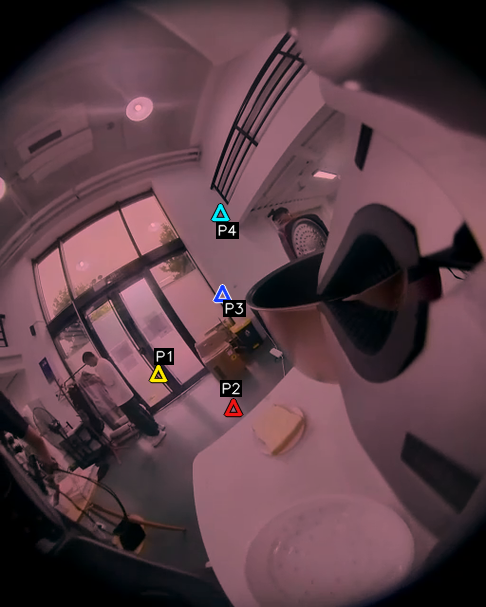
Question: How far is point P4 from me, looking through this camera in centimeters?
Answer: ~298 cm

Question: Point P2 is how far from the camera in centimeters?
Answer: ~146 cm

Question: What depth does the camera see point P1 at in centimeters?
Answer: ~228 cm

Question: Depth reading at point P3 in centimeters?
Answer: ~285 cm

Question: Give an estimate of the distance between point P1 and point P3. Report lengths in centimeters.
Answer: ~200 cm

